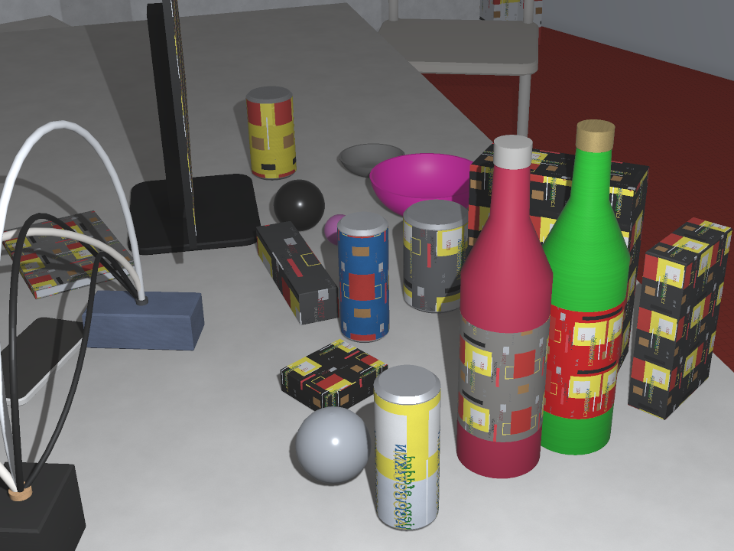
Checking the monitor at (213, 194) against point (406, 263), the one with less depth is point (406, 263).
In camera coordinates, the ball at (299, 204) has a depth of 1.34 meters.
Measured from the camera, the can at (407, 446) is 0.83 meters away.
